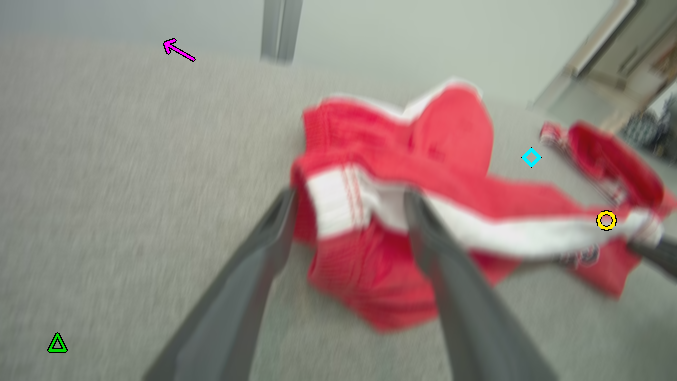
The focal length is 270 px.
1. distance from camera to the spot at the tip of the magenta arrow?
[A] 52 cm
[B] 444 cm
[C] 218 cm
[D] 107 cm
A
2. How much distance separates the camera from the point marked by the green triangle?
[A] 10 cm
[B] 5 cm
A
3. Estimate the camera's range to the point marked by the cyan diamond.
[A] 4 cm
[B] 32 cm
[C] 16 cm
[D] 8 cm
B
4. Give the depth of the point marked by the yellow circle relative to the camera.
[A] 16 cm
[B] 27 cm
A
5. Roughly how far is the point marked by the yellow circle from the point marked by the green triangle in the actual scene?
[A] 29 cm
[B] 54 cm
A
